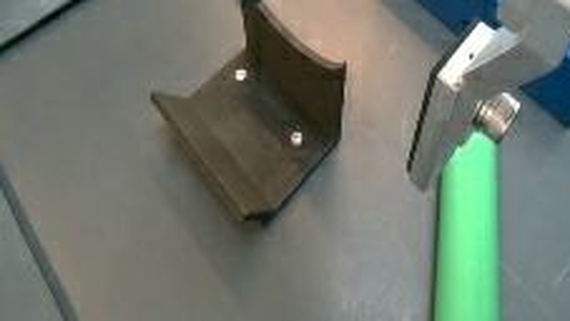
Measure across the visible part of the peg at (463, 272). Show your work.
Real span ~ 4.2 cm
Endpoints: (435, 272), (498, 272)
Apparent span = 498 - 435 = 63 px
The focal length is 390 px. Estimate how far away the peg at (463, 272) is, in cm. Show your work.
Depth = focal length * real span / apparent span = 390 * 4.2 / 63 = 26.0 cm
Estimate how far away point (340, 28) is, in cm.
40.5
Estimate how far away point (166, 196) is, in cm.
32.1
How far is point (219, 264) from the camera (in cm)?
29.7
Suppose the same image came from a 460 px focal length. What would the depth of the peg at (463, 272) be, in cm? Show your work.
Depth = focal length * real span / apparent span = 460 * 4.2 / 63 = 30.7 cm
